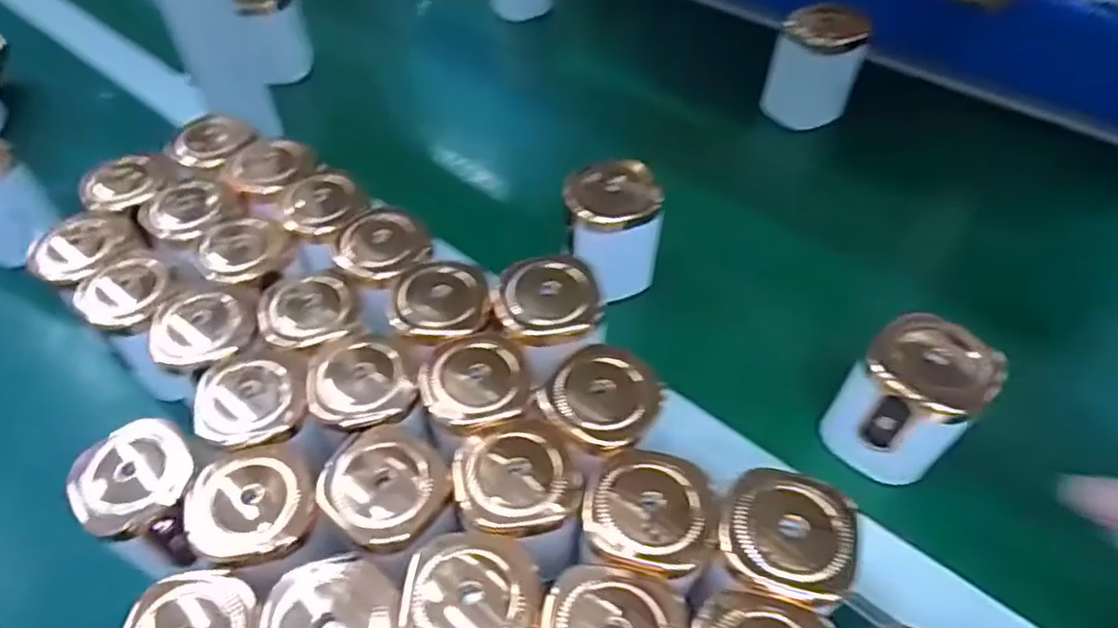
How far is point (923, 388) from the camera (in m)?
0.32
